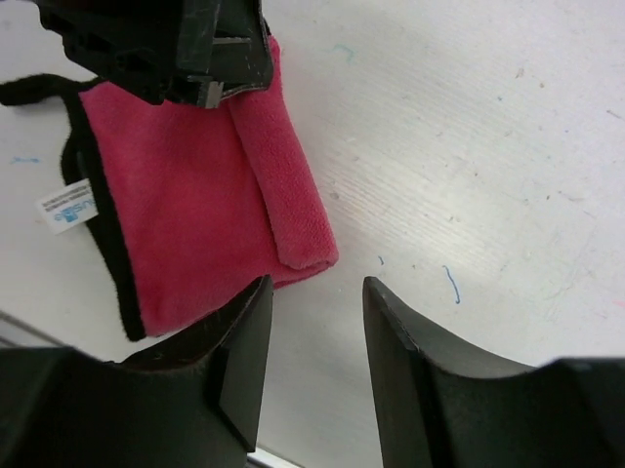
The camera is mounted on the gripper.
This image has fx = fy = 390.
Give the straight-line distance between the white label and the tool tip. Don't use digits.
seventeen centimetres
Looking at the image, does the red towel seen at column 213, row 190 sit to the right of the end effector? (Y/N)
N
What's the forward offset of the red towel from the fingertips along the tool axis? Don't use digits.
seven centimetres
